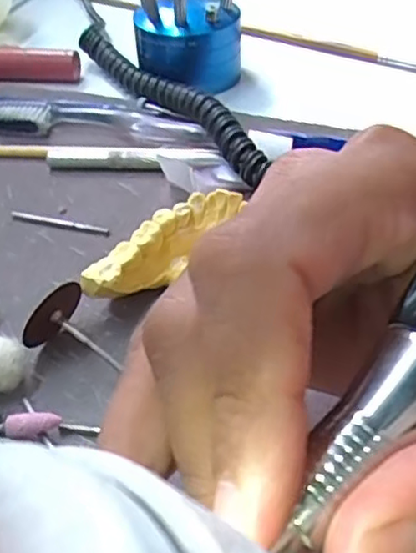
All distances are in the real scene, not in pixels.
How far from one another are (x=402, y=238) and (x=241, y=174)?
0.17 metres

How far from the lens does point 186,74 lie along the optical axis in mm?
351

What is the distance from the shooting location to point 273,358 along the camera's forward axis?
0.10 metres

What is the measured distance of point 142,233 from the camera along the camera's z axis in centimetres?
23.6

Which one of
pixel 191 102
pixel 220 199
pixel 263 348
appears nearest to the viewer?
pixel 263 348

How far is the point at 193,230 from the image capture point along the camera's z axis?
0.24 metres

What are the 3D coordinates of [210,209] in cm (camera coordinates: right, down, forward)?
(0.1, -2.5, 24.3)

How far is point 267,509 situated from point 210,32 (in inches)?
11.31

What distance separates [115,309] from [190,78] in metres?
0.17

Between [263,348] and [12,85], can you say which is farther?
[12,85]

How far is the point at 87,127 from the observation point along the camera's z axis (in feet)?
1.08

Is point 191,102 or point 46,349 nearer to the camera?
point 46,349

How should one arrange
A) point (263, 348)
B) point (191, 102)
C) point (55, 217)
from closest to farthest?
point (263, 348) < point (55, 217) < point (191, 102)

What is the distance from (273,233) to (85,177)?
8.24 inches

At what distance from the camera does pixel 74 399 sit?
210mm

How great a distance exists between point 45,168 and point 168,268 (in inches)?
3.87

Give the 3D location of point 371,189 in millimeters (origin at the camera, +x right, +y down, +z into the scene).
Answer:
(29, -15, 116)

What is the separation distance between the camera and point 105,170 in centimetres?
30.2

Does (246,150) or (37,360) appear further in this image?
(246,150)

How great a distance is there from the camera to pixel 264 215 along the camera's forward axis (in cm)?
10.5

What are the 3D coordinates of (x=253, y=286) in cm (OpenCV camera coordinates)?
(0.7, 0.1, 10.1)

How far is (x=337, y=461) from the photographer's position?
0.356ft

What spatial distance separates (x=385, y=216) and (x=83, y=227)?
0.577ft
